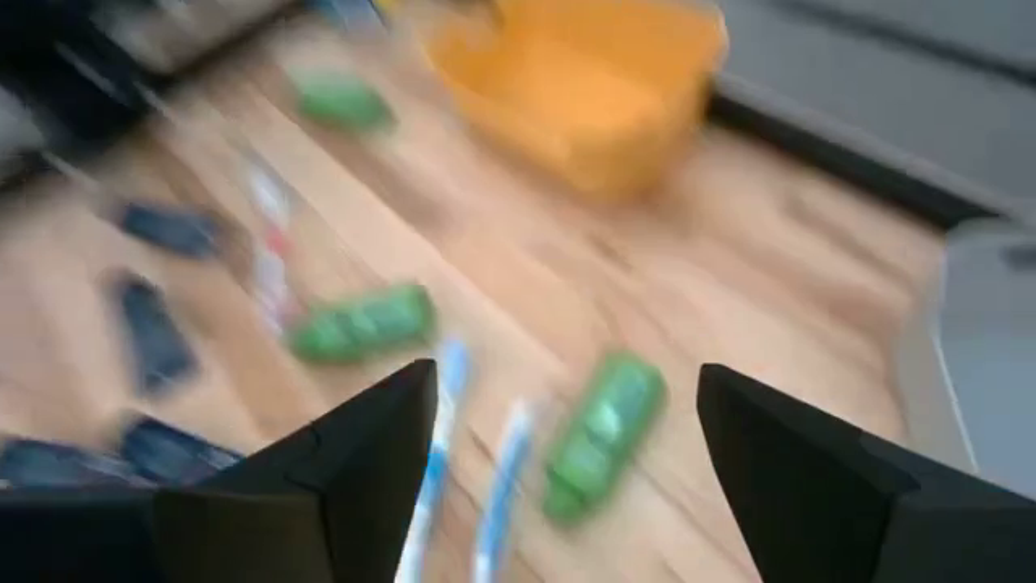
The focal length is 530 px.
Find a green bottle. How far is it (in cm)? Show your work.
Location: (591, 452)
Edge pixels: (555, 520), (644, 362)
Size in pixels = sqrt((644 - 555)**2 + (520 - 362)**2) = 181 px
True size ~ 9.9 cm
Distance = focal length * true size / size in pixels = 530 * 9.9 / 181 = 29.0 cm
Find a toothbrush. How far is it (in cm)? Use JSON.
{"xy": [455, 358], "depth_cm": 34.0}
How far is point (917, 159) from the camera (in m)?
0.354
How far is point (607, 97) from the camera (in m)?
0.449
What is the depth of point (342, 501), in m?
0.065
